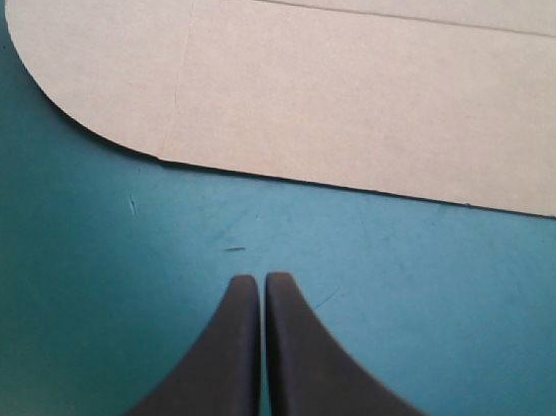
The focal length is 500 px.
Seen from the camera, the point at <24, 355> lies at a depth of 20.6 centimetres.
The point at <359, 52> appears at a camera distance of 25.9 centimetres.
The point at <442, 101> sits 25.3 centimetres from the camera.
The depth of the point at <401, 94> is 25.3 centimetres.
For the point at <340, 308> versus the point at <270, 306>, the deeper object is the point at <340, 308>.
